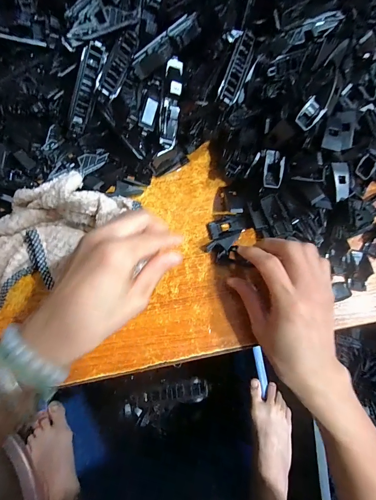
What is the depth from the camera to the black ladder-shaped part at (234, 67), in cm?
26.8
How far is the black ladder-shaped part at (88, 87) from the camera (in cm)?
25.9
